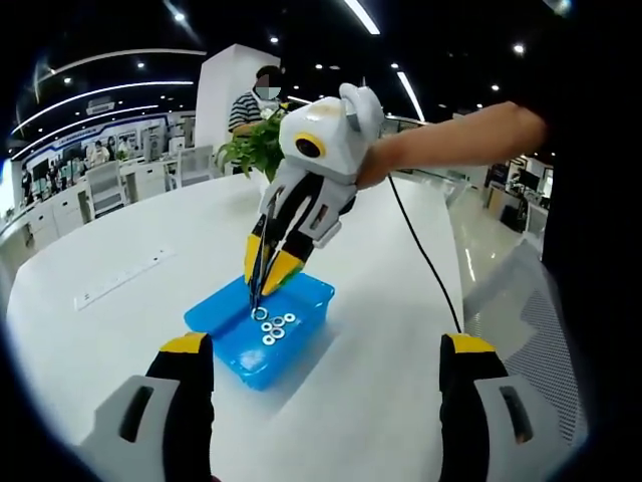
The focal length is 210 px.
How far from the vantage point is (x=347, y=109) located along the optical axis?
0.147 metres

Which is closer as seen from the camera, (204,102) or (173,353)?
(173,353)

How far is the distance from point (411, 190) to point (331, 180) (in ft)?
3.978

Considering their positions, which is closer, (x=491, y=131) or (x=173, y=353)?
(x=173, y=353)

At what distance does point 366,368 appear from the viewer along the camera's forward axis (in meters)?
0.228

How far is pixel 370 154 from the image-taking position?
21.3cm

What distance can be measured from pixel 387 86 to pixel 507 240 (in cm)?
413.1

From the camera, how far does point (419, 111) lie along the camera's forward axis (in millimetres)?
4393

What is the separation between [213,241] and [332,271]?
293mm

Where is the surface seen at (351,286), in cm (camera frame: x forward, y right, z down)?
(37.3, 4.6, 7.9)

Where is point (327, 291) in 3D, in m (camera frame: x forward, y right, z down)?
(0.286, 0.003, 0.067)

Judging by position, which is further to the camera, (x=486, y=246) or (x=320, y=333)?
(x=486, y=246)

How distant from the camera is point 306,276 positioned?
30.1cm

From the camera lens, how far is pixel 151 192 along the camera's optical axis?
180.7cm

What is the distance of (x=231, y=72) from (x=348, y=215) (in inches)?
128.19

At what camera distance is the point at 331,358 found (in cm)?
23.8

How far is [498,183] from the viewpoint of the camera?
4.053 meters

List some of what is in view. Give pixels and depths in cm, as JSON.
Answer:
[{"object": "tweezers", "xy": [259, 269], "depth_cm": 19.1}]
